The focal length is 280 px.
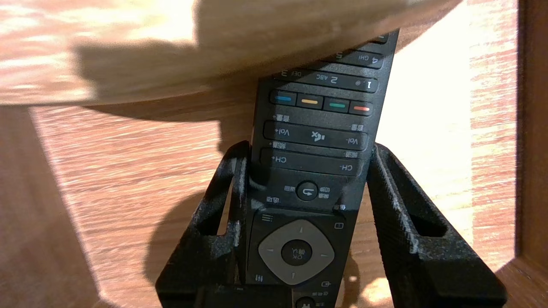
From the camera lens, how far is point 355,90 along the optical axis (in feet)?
0.30

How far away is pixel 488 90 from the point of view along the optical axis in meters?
0.13

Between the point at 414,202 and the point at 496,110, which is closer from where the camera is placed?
the point at 414,202

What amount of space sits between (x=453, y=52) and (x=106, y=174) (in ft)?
0.63

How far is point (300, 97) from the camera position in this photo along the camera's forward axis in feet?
0.30

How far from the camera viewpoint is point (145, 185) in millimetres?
155

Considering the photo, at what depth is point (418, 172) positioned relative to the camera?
144mm

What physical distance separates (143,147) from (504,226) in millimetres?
199

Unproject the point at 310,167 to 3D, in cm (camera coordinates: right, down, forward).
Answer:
(1.2, 0.4, 9.7)

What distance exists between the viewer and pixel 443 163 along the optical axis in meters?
0.14

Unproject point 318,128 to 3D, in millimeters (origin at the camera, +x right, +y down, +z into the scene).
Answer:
(15, -9, 95)

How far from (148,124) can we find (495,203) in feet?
0.62

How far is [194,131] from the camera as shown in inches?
5.65

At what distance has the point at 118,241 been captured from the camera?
0.544ft

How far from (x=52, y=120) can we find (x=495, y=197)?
9.58 inches

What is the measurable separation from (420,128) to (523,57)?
0.05 m

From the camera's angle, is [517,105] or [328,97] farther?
[517,105]

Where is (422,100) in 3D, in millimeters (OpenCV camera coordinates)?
(74, -28, 137)

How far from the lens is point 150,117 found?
0.473 feet

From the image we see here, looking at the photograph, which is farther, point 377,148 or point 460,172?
point 460,172

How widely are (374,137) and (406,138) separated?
0.06 m
